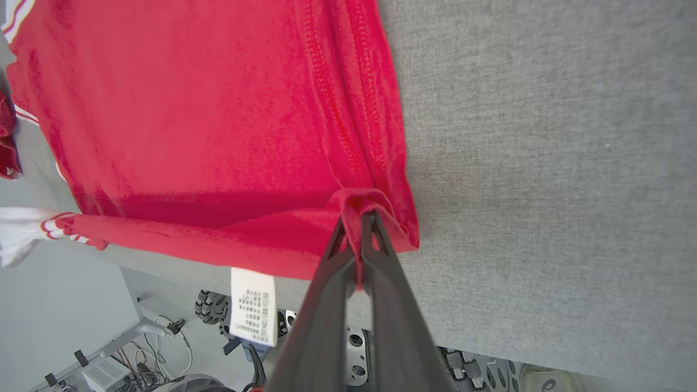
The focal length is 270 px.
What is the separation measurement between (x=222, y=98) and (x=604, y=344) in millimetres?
232

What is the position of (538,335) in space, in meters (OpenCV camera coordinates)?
(0.094, 0.070, 0.130)

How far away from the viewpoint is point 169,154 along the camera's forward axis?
0.614ft

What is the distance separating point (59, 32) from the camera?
0.20 metres

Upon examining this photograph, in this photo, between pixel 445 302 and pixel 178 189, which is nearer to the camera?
pixel 445 302

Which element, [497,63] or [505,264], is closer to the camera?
[497,63]

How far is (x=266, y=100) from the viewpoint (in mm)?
143

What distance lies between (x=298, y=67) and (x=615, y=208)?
0.15m

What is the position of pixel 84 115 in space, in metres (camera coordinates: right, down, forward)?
(-0.225, -0.068, 0.218)

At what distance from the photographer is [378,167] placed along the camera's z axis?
127 mm

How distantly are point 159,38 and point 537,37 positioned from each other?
200mm

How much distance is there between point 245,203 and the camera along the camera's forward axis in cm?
17.6

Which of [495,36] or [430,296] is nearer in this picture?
[495,36]

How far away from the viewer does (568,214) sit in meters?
0.11

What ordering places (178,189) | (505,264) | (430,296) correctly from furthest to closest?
(178,189)
(430,296)
(505,264)

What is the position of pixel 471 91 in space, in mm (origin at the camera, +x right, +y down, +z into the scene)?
(50, -43, 110)

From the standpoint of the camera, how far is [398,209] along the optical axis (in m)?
0.13

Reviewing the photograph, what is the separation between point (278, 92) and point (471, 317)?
0.517 ft

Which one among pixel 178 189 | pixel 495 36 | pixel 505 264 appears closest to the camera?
pixel 495 36

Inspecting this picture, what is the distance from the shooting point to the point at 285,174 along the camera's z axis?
0.505 ft

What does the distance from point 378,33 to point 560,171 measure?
9.4cm

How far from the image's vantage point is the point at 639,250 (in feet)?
0.34

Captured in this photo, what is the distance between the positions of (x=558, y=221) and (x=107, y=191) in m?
0.33
